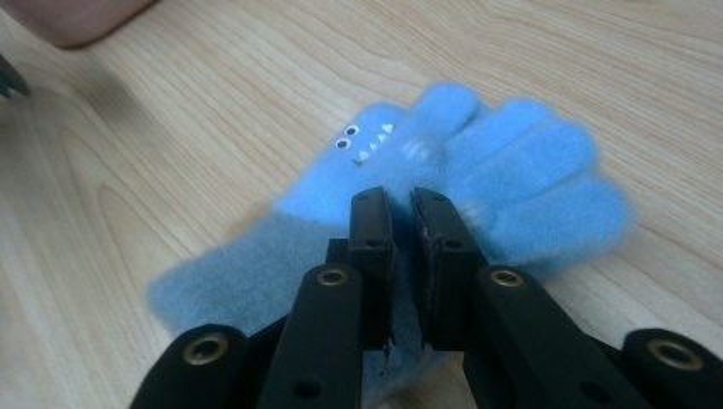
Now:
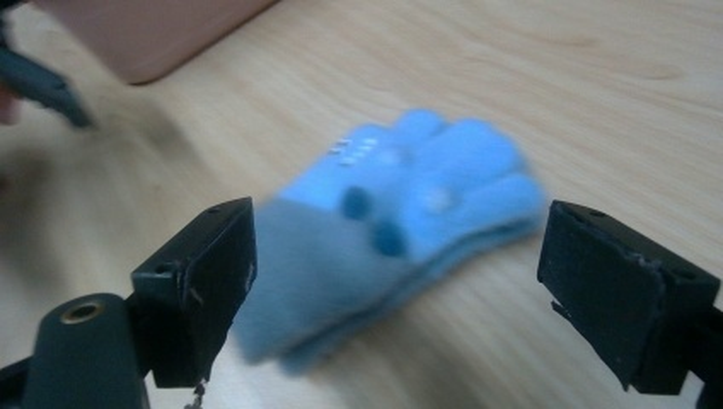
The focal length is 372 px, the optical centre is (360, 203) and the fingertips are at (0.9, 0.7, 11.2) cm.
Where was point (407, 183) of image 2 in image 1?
[442, 191]
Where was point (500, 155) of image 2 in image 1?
[560, 154]
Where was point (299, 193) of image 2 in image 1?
[303, 204]
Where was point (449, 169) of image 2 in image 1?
[495, 172]
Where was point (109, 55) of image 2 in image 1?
[24, 7]
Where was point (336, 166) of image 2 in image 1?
[346, 164]
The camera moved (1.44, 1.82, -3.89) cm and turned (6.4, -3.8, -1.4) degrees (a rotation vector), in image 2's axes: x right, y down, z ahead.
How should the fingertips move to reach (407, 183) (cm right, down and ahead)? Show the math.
In image 1: (442, 191)
Lens distortion: small
Corrected for the turn = (442, 191) rotated by (-6.4, 3.8, 1.4) degrees = (468, 235)
Shift in x = 468 − 407 = 61 px
Pixels from centre = 468 − 360 = 108 px
Depth = (focal length × move right − pixels from centre × move ahead) / shift = (372 × 1.44 − 108 × (-3.89)) / 61 = (535.68 − (-420.12)) / 61 = 955.8 / 61 = 15.7 cm
Right of the camera = (x − centre x) × depth / focal length = (407 − 360) × 15.7 / 372 = 2.0 cm
Down from the camera = (y − centre y) × depth / focal length = (183 − 203) × 15.7 / 372 = -0.8 cm
From the fingertips = (right, down, depth) − fingertips = (2.0, -0.8, 15.7) − (0.9, 0.7, 11.2) = (1.1, -1.5, 4.5) cm
Would the fingertips close on that exact spot? no
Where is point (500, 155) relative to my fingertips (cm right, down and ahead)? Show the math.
In image 1: (560, 154)
Lens distortion: small
Corrected for the turn = (560, 154) rotated by (-6.4, 3.8, 1.4) degrees = (592, 200)
Shift in x = 592 − 500 = 92 px
Pixels from centre = 592 − 360 = 232 px
Depth = (focal length × move right − pixels from centre × move ahead) / shift = (372 × 1.44 − 232 × (-3.89)) / 92 = (535.68 − (-902.48)) / 92 = 1438.16 / 92 = 15.6 cm
Right of the camera = (x − centre x) × depth / focal length = (500 − 360) × 15.6 / 372 = 5.9 cm
Down from the camera = (y − centre y) × depth / focal length = (155 − 203) × 15.6 / 372 = -2.0 cm
From the fingertips = (right, down, depth) − fingertips = (5.9, -2.0, 15.6) − (0.9, 0.7, 11.2) = (5.0, -2.7, 4.4) cm
Would the fingertips close on that exact spot? no
